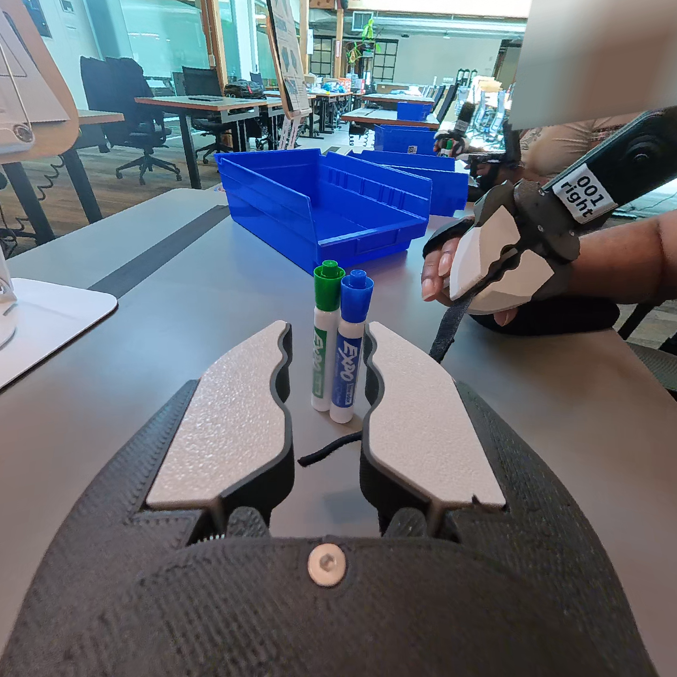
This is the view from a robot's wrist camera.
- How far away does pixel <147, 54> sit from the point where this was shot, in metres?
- 4.915 m
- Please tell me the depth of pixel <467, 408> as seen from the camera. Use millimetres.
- 86 mm
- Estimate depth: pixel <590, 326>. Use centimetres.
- 36.6 cm
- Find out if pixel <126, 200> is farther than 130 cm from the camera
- yes
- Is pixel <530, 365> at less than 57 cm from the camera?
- yes
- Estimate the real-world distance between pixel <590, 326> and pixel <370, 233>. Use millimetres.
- 276 mm
